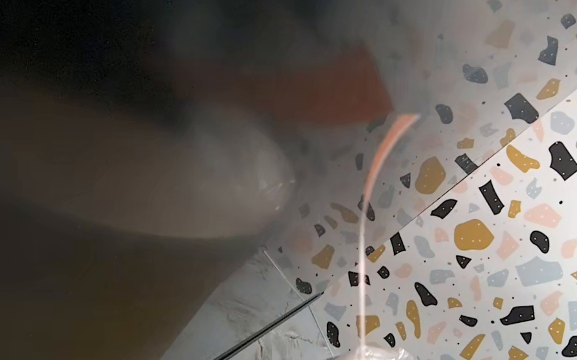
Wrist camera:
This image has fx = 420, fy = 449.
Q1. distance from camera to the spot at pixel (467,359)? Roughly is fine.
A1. It's 71 cm away.

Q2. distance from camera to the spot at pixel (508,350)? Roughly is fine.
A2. Roughly 67 cm from the viewpoint.

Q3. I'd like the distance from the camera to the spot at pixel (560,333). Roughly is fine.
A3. The depth is 63 cm.

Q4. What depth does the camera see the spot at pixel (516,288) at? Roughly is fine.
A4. Maybe 66 cm.

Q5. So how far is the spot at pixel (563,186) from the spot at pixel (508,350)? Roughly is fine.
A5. Roughly 28 cm.

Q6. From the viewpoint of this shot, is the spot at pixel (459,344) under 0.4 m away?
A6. Nope

